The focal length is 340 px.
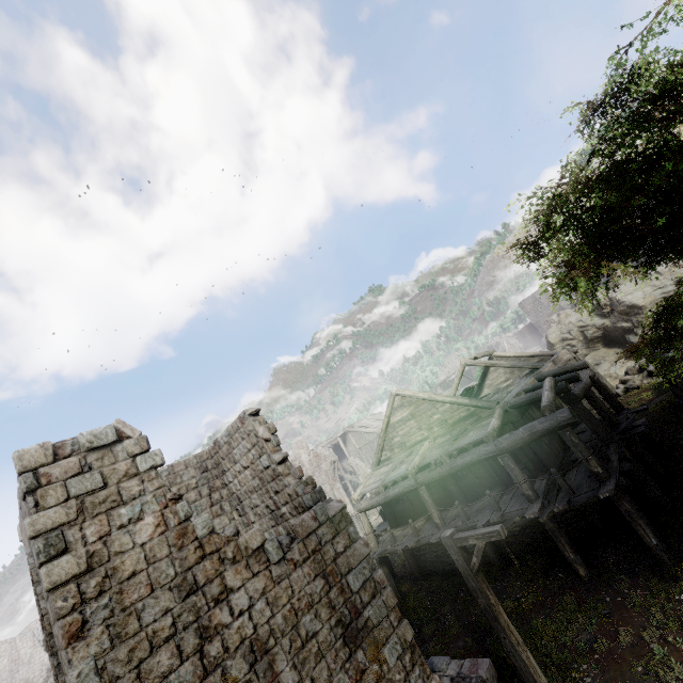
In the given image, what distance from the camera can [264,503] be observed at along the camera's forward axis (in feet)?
37.4

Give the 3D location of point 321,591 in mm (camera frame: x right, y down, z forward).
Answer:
(-451, 5711, 7793)

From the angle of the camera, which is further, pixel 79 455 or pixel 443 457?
pixel 443 457

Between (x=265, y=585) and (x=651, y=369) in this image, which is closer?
(x=265, y=585)

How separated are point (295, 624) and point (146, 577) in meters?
3.17

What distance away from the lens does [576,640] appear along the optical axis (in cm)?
940

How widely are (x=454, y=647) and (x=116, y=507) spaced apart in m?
12.6

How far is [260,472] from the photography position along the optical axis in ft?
37.0

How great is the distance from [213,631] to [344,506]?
3.95 metres

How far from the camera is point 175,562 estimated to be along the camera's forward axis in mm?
6570

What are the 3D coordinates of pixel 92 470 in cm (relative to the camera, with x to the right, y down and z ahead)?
(-485, 250, 664)

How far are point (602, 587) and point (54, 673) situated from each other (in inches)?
576

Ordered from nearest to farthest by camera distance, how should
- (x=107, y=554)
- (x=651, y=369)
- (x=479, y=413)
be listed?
(x=107, y=554)
(x=479, y=413)
(x=651, y=369)

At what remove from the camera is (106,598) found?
18.9 ft

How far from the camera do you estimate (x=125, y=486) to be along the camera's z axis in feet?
22.3

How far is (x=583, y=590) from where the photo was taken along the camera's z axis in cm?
1085

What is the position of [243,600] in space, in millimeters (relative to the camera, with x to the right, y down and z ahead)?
(-1961, 5198, 6859)

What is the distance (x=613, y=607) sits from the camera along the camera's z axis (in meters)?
9.64

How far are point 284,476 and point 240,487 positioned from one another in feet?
9.33

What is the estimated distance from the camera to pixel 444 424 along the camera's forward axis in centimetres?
1677

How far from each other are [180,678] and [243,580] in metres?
1.65

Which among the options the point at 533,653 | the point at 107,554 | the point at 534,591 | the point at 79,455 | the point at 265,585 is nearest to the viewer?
the point at 107,554

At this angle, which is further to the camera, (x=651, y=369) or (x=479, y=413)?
(x=651, y=369)
